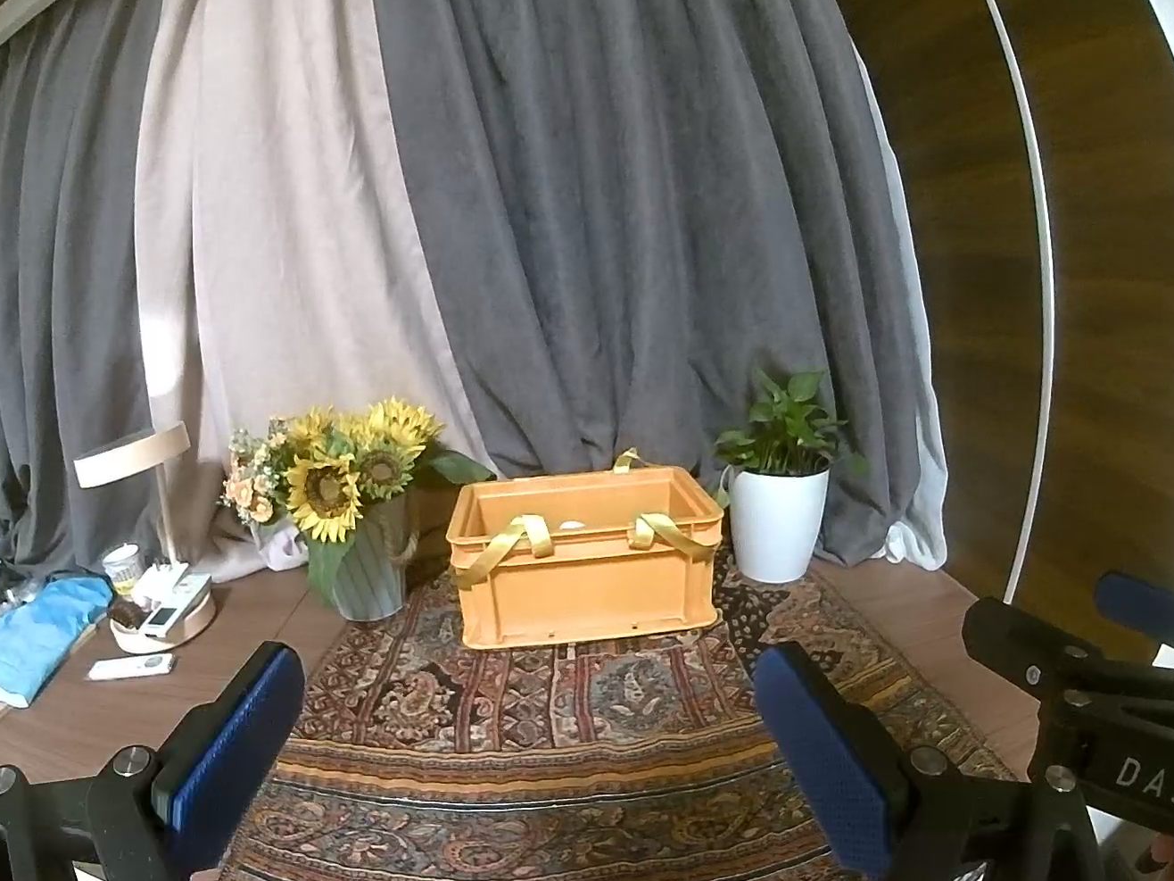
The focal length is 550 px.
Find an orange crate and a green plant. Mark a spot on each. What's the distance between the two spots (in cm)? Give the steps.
Orange crate: at (583, 566), depth ≈ 57.5 cm
Green plant: at (780, 499), depth ≈ 62.8 cm
Difference across the image ≈ 26.2 cm
Depth difference = 62.8 - 57.5 = 5.3 cm
Straight-line distance = √(difference across the image² + depth difference²) = √(26.2² + 5.3²) = 26.7 cm
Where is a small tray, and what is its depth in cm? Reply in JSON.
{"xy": [161, 641], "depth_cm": 60.2}
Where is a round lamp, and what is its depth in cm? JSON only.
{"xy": [134, 454], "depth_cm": 56.1}
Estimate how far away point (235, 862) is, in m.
0.320
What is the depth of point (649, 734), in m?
0.455
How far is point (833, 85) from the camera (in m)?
0.495
